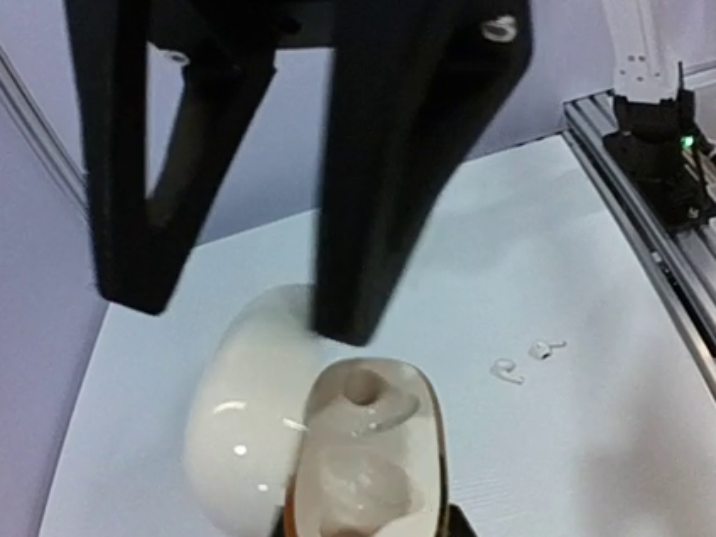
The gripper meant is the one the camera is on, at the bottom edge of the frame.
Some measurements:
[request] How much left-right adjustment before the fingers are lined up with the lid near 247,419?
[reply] For the fingers to line up with the lid near 247,419, the hand should shift 0.015 m left.
